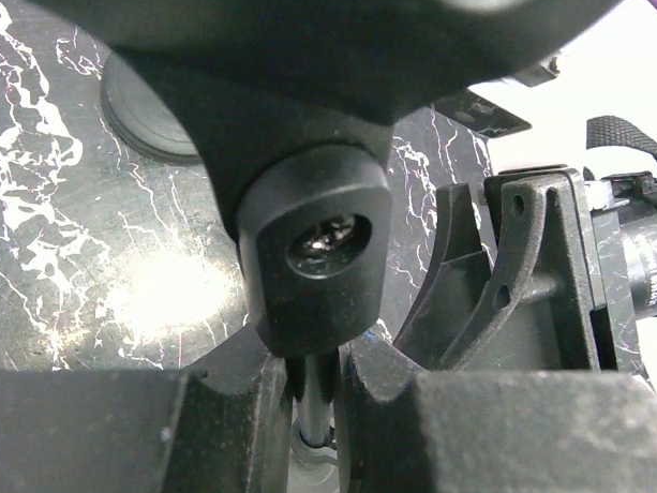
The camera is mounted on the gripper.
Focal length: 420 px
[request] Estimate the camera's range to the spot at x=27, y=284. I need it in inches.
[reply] 10.3 inches
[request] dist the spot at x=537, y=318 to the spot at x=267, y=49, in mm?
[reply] 152 millimetres
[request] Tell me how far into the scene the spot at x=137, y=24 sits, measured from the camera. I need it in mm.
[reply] 36 millimetres
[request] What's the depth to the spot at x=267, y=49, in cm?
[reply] 4.0 centimetres
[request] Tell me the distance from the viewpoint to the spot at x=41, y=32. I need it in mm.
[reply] 297 millimetres
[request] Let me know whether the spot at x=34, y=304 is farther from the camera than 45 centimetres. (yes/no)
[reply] no
